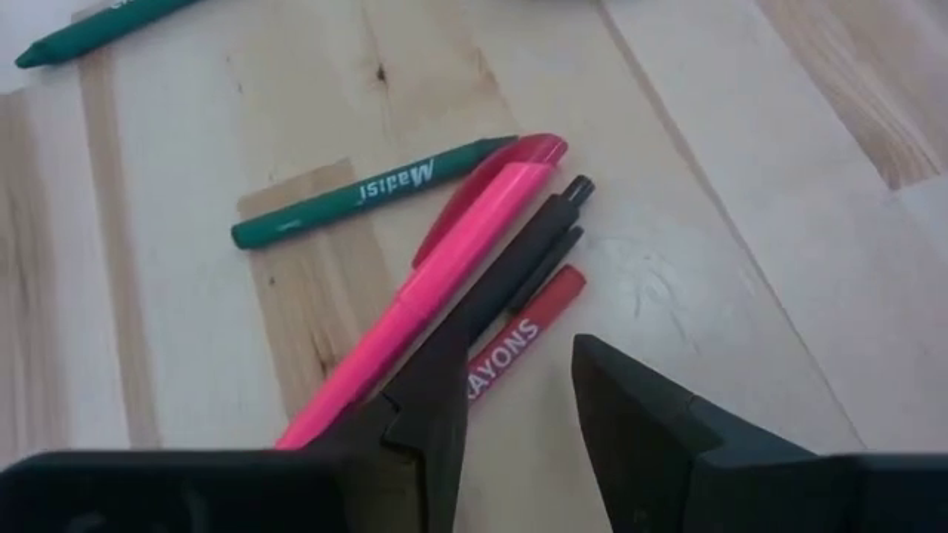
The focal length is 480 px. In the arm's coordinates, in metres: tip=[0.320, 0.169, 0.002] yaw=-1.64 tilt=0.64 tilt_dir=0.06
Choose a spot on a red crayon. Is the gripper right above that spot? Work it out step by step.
Red crayon: pixel (522, 344)
Spot straight below the gripper: (521, 357)
Error right in the image ≈ 0.001 m
Error up in the image ≈ 0.003 m
Image right, in the arm's axes = (cos(yaw), sin(yaw)) = (cos(-1.64), sin(-1.64)) = (-0.069, -0.998)
Image up, in the arm's axes = (-sin(yaw), cos(yaw)) = (0.998, -0.069)
Move = error right × image right + error up × image up = 0.001 × (-0.069, -0.998) + 0.003 × (0.998, -0.069) = (0.003, -0.001) m
Goal = tip + move = (0.320, 0.169) + (0.003, -0.001) = (0.323, 0.168) m
Distance to move = √(0.003² + (-0.001)²) = 0.003 m
Lined up (within 0.02 m)? 0.003 < 0.02, so yes
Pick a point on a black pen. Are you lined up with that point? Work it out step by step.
Black pen: pixel (522, 265)
Spot straight below the gripper: (521, 357)
Error right in the image ≈ 0.000 m
Error up in the image ≈ 0.023 m
Image right, in the arm's axes = (cos(yaw), sin(yaw)) = (cos(-1.64), sin(-1.64)) = (-0.069, -0.998)
Image up, in the arm's axes = (-sin(yaw), cos(yaw)) = (0.998, -0.069)
Move = error right × image right + error up × image up = 0.000 × (-0.069, -0.998) + 0.023 × (0.998, -0.069) = (0.023, -0.002) m
Goal = tip + move = (0.320, 0.169) + (0.023, -0.002) = (0.343, 0.167) m
Distance to move = √(0.023² + (-0.002)²) = 0.023 m
Lined up (within 0.02 m)? 0.023 ≥ 0.02, so no
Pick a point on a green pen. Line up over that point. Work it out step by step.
Green pen: pixel (371, 193)
Spot straight below the gripper: (521, 357)
Error right in the image ≈ -0.042 m
Error up in the image ≈ 0.046 m
Image right, in the arm's axes = (cos(yaw), sin(yaw)) = (cos(-1.64), sin(-1.64)) = (-0.069, -0.998)
Image up, in the arm's axes = (-sin(yaw), cos(yaw)) = (0.998, -0.069)
Move = error right × image right + error up × image up = -0.042 × (-0.069, -0.998) + 0.046 × (0.998, -0.069) = (0.049, 0.039) m
Goal = tip + move = (0.320, 0.169) + (0.049, 0.039) = (0.369, 0.208) m
Distance to move = √(0.049² + 0.039²) = 0.063 m
Lined up already (within 0.02 m)? 0.063 ≥ 0.02, so no
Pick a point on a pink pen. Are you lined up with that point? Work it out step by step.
Pink pen: pixel (430, 282)
Spot straight below the gripper: (521, 357)
Error right in the image ≈ -0.023 m
Error up in the image ≈ 0.018 m
Image right, in the arm's axes = (cos(yaw), sin(yaw)) = (cos(-1.64), sin(-1.64)) = (-0.069, -0.998)
Image up, in the arm's axes = (-sin(yaw), cos(yaw)) = (0.998, -0.069)
Move = error right × image right + error up × image up = -0.023 × (-0.069, -0.998) + 0.018 × (0.998, -0.069) = (0.020, 0.022) m
Goal = tip + move = (0.320, 0.169) + (0.020, 0.022) = (0.340, 0.191) m
Distance to move = √(0.020² + 0.022²) = 0.030 m
Lined up (within 0.02 m)? 0.030 ≥ 0.02, so no
